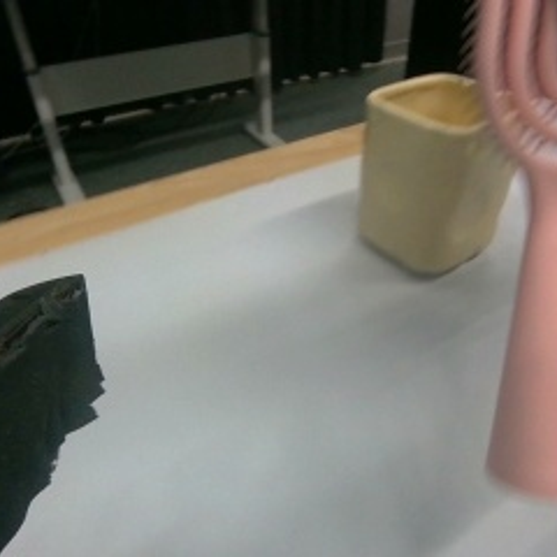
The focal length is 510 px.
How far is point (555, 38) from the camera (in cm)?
14.8
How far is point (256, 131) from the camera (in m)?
2.006
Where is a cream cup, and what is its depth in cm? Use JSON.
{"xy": [428, 175], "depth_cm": 30.4}
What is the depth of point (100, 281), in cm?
35.2
